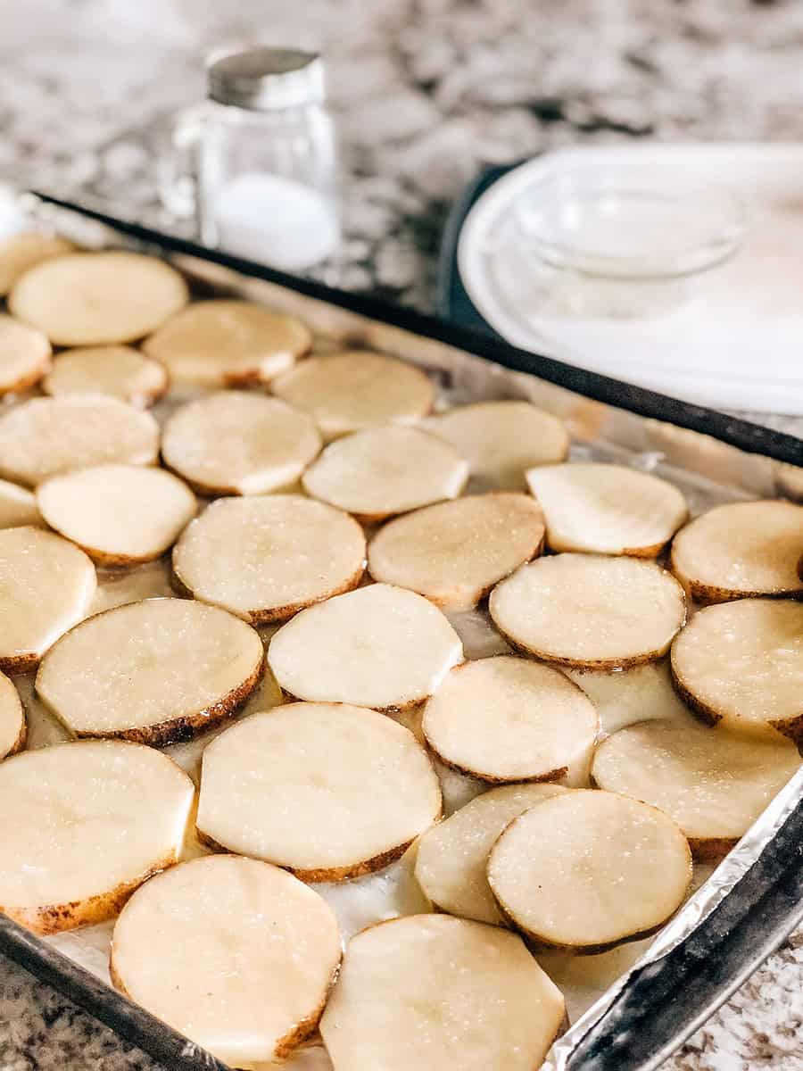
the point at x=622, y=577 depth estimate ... 55.7 centimeters.
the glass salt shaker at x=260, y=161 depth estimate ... 73.6 centimeters.
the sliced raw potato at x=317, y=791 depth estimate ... 49.9 centimeters.
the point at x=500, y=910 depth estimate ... 47.1 centimeters.
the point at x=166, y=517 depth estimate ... 58.6 centimeters.
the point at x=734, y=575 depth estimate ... 55.4 centimeters.
